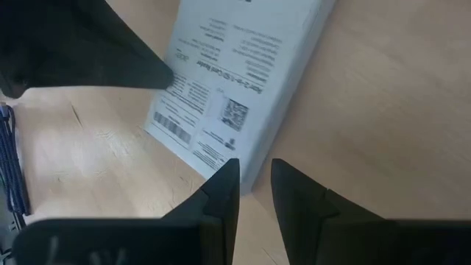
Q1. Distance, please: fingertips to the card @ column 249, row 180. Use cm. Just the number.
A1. 2.2

